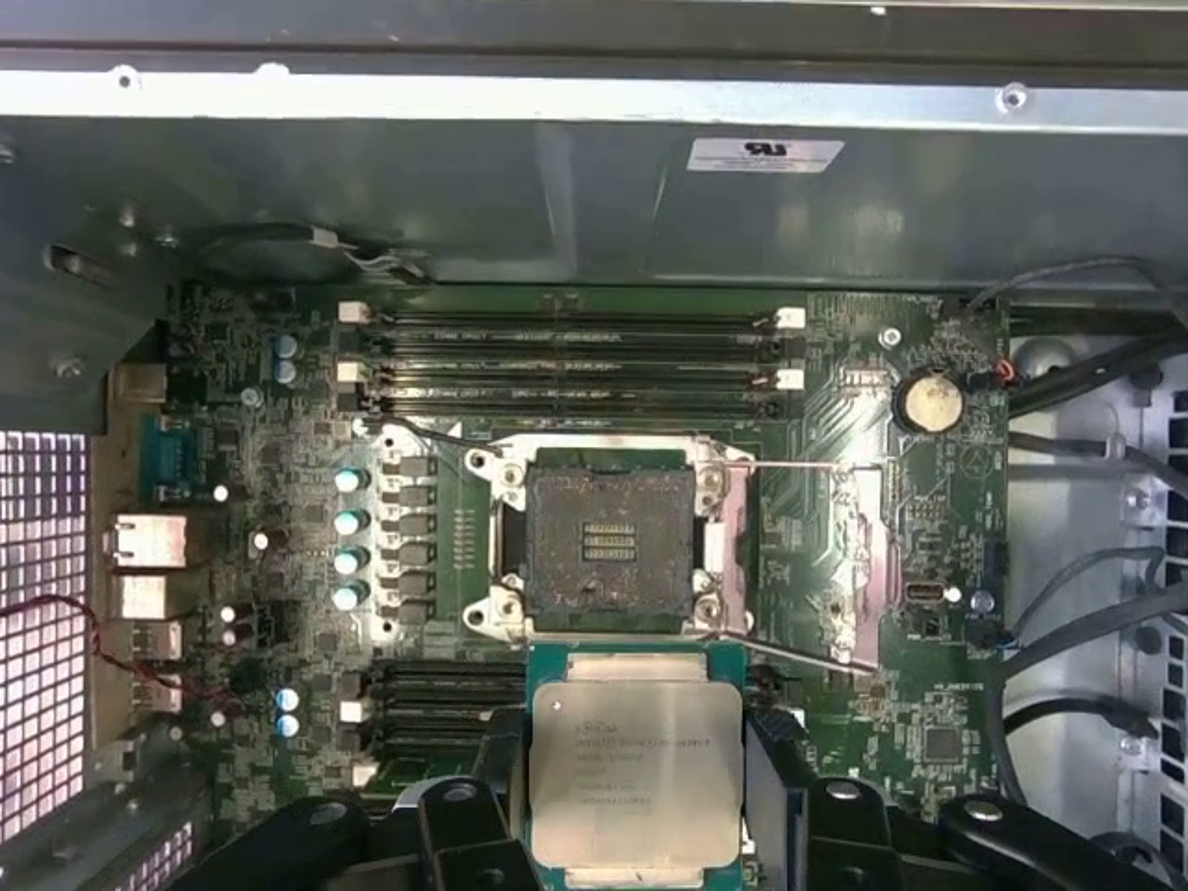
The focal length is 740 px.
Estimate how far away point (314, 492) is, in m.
0.265
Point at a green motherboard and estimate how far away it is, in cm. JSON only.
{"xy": [854, 372], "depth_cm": 26.4}
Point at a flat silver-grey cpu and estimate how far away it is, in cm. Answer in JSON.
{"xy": [635, 769], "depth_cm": 14.8}
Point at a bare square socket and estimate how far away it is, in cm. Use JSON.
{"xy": [598, 539], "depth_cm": 26.1}
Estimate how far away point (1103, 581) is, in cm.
27.8
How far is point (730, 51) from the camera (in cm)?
11.3
